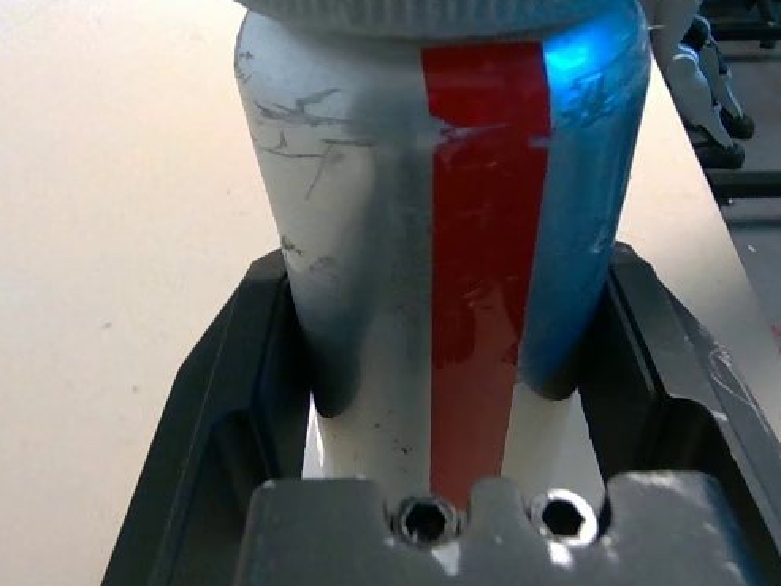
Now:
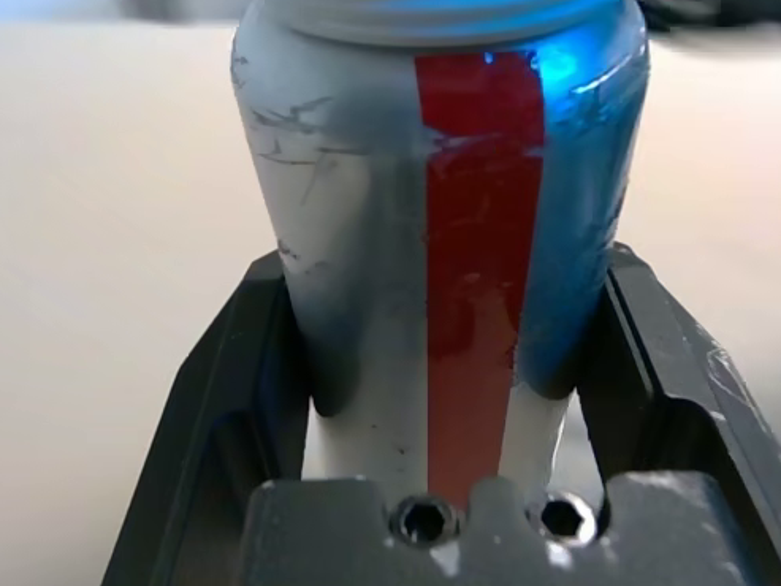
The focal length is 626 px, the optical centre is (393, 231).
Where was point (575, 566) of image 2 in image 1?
on the gripper
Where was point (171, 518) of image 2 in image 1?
on the gripper
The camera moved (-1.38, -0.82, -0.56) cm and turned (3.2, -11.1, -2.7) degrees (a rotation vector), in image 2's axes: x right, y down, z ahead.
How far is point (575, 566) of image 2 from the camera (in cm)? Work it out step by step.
Same point in image 1: it moves with the camera, so can't triangulate
Depth by eye ~ 6.0 cm
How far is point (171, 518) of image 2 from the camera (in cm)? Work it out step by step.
Same point in image 1: it moves with the camera, so can't triangulate
Depth by eye ~ 7.4 cm
